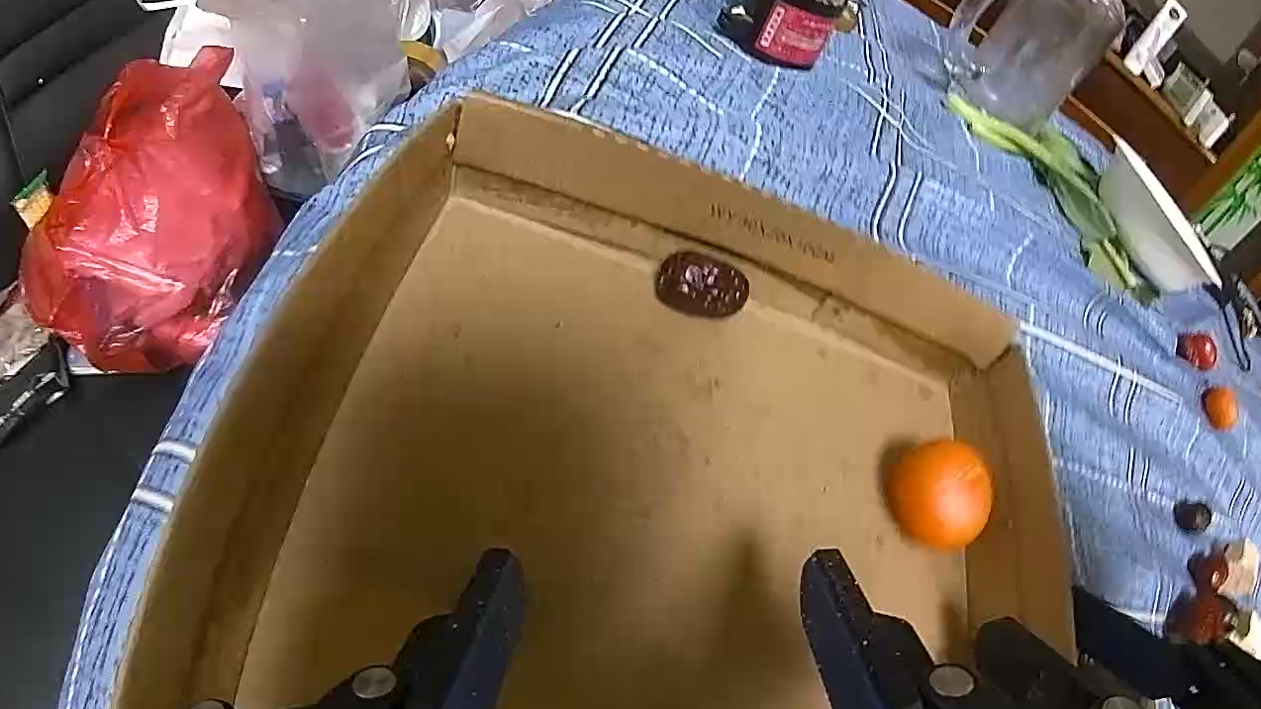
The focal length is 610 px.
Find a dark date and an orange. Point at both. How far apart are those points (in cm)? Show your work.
Dark date: at (702, 283), depth: about 17.9 cm
Orange: at (941, 494), depth: about 16.2 cm
Difference in the image plane: about 9.3 cm
Depth difference = 17.9 - 16.2 = 1.7 cm
Distance = sqrt(difference in the image plane^2 + depth difference^2) = sqrt(9.3^2 + 1.7^2) = 9.5 cm
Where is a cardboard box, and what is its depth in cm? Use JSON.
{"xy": [568, 152], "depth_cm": 16.2}
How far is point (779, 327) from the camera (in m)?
0.19
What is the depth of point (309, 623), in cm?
11.1
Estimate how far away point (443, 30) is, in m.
0.65
